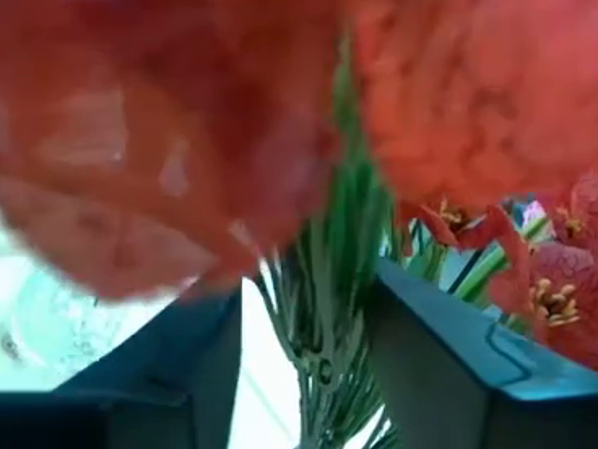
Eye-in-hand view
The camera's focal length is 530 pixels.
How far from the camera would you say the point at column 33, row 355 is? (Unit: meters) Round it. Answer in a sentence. The point at column 33, row 355 lies at roughly 0.31 m from the camera.
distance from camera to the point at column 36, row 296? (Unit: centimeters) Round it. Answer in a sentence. The point at column 36, row 296 appears at a camera distance of 31 cm.
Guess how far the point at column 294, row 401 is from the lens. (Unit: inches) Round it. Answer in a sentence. From the viewpoint of this photo, the point at column 294, row 401 is 16 in away.
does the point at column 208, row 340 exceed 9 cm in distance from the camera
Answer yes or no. No.
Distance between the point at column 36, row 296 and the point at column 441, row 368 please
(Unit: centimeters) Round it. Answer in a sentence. The straight-line distance between the point at column 36, row 296 and the point at column 441, row 368 is 29 cm.
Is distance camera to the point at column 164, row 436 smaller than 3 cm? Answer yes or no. No.
